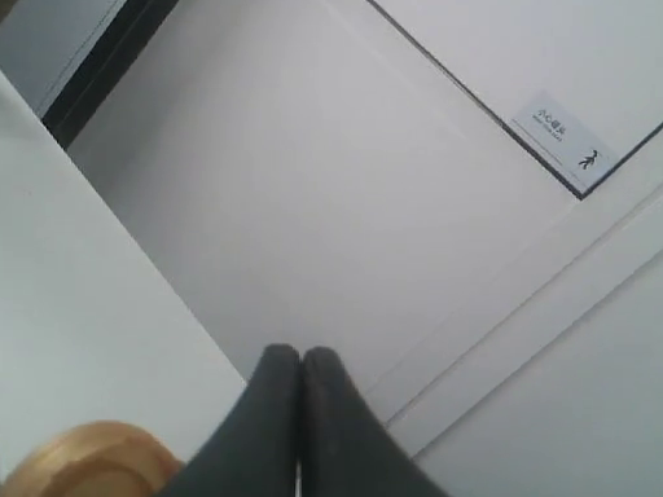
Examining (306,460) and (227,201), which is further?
(227,201)

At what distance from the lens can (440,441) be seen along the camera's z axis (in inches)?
40.94

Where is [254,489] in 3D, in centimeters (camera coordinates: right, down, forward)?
(-0.9, 2.7, 7.2)

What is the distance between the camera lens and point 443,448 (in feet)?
3.41

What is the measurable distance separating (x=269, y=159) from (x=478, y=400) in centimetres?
52.4

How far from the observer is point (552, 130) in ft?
3.11

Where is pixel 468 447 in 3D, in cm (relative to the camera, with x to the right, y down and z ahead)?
(21.2, 30.9, 102.3)

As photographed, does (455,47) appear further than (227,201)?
No

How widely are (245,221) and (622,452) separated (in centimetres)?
68.4

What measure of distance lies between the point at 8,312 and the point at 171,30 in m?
0.80

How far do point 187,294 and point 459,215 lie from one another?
1.720ft

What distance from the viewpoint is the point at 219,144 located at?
1144 mm

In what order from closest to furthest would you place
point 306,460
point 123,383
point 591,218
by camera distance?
point 306,460 < point 123,383 < point 591,218

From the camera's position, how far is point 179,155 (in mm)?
1176

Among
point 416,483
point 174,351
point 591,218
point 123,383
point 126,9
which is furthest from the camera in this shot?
point 126,9

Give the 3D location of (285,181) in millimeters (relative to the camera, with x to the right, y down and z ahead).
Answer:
(-80, -116, 1103)

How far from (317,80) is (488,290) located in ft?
1.45

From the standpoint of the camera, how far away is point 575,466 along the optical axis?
964 mm

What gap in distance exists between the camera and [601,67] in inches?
36.23

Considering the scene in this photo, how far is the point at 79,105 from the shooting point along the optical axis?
3.924ft

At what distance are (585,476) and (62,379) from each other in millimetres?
772

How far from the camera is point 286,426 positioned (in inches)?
3.49

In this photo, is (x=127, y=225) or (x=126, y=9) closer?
(x=126, y=9)
